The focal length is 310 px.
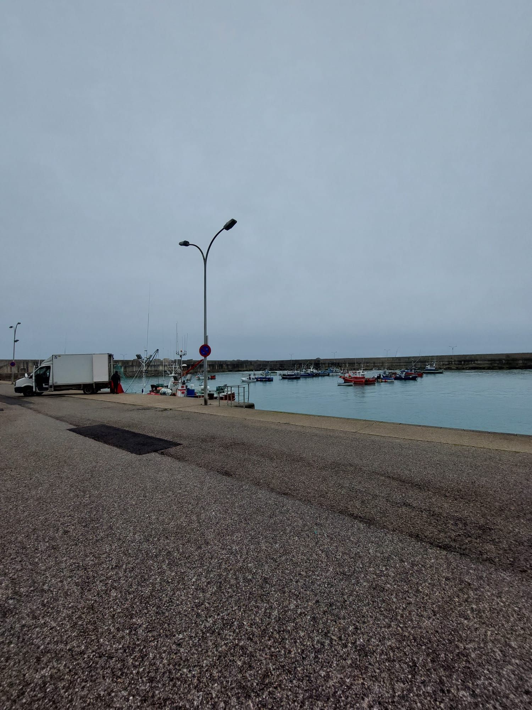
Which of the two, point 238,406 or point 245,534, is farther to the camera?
point 238,406

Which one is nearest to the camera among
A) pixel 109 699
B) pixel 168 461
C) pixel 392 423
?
pixel 109 699

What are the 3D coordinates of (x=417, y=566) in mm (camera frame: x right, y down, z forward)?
(1261, 1755, 2564)

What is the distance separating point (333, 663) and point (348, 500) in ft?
7.47

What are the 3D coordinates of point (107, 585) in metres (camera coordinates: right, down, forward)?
(-1.19, 1.74, 2.33)

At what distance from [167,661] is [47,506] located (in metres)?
2.95

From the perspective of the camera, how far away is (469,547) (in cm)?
285

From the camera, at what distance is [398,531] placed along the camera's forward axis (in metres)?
3.13

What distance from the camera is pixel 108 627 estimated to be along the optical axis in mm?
1922

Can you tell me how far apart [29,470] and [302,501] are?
181 inches

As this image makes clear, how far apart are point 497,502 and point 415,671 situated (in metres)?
3.01

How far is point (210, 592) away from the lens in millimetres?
2246

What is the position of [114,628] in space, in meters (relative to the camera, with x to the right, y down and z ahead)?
(-0.94, 1.69, 1.92)

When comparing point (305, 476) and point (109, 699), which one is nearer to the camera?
point (109, 699)

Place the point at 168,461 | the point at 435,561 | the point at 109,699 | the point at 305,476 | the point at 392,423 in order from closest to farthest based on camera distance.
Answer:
1. the point at 109,699
2. the point at 435,561
3. the point at 305,476
4. the point at 168,461
5. the point at 392,423

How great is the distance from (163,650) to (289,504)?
2.18 metres

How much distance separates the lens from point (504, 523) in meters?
3.31

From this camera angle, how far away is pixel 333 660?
1.70m

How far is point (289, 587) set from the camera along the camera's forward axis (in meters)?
2.31

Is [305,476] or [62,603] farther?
[305,476]

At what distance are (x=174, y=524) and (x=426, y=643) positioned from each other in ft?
7.94

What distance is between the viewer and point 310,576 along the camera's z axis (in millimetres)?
2420

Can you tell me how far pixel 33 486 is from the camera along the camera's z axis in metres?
4.43
